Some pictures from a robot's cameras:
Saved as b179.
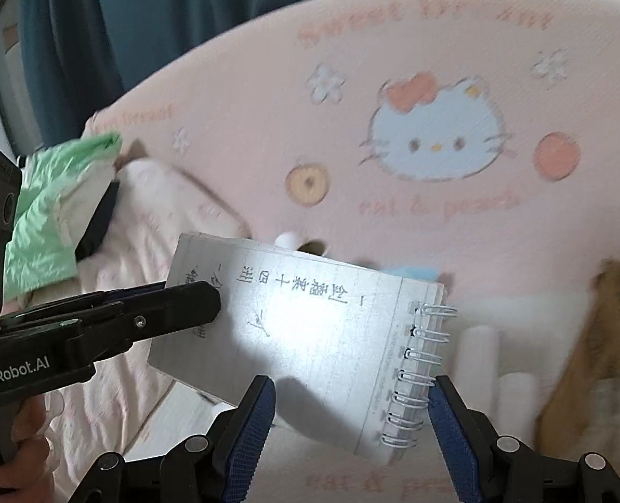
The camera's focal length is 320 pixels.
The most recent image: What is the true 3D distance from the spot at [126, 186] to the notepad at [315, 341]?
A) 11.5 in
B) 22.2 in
B) 22.2 in
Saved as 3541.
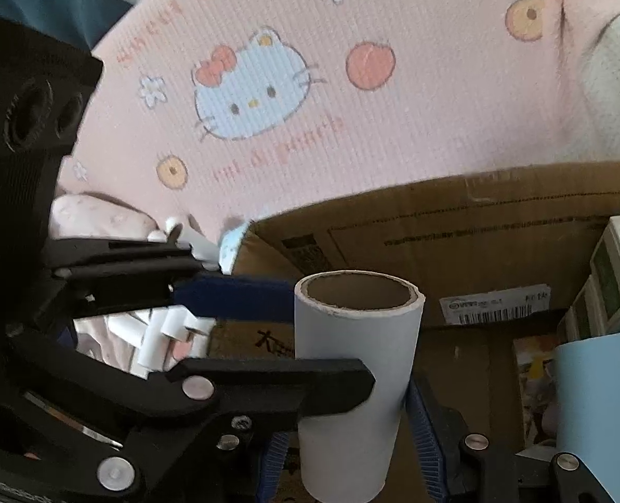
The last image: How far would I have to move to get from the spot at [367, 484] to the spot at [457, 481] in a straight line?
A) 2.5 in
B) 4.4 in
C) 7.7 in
A) 2.5 in
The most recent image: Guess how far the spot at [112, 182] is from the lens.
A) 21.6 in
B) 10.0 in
A) 21.6 in
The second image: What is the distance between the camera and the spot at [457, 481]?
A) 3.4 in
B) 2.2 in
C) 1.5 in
B) 2.2 in
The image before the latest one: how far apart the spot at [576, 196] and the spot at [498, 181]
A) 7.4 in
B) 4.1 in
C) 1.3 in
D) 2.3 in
B) 4.1 in
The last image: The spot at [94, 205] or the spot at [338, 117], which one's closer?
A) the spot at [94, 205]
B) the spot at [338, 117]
B) the spot at [338, 117]
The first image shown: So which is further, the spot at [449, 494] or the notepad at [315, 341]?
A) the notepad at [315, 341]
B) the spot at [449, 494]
B) the spot at [449, 494]
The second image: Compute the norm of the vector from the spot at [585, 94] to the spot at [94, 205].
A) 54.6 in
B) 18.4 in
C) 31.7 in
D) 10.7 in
C) 31.7 in
